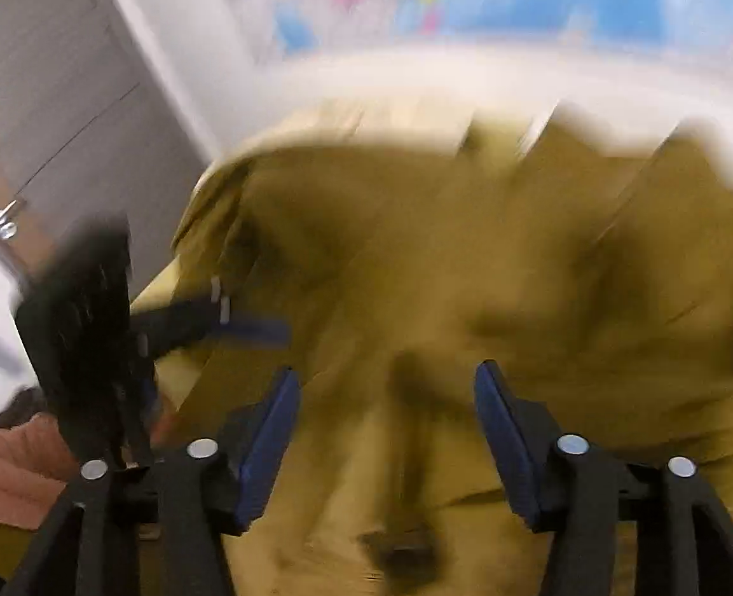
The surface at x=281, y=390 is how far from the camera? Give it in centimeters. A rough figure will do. 10 cm.
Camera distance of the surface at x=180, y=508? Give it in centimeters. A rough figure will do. 6 cm.
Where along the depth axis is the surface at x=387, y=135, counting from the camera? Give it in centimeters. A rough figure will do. 49 cm.
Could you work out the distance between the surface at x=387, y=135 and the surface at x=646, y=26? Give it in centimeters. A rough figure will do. 35 cm.
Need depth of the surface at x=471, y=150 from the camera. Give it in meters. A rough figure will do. 0.43 m.
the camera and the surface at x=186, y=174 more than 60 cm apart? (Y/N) Y.
